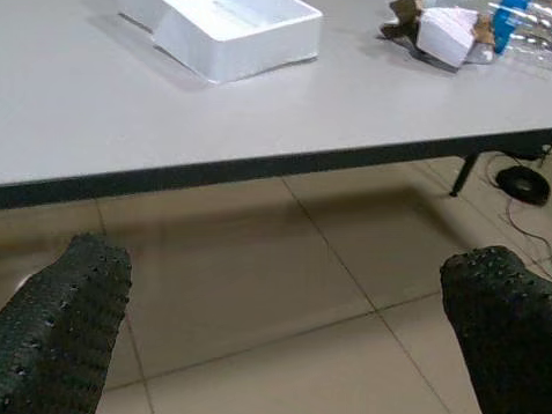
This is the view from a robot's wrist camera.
Q1. How far back from the lens is the plastic bottle at (532, 26)?
a. 261 mm b. 441 mm c. 745 mm d. 1258 mm
A1. b

Q2. Give me the range from the camera to the point at (66, 4).
a. 768 mm b. 1499 mm c. 393 mm
A2. c

Q3. Depth-wise, how much farther is the point at (110, 192) than the point at (494, 256)?
a. 230 mm b. 372 mm c. 142 mm
A3. c

